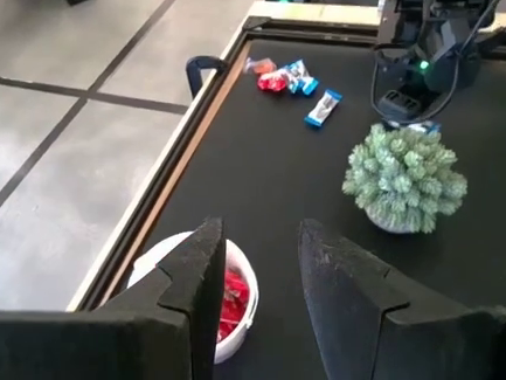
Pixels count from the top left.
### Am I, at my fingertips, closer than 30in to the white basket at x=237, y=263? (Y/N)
Y

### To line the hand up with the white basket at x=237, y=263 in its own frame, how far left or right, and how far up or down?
left 0.1in, then down 8.0in

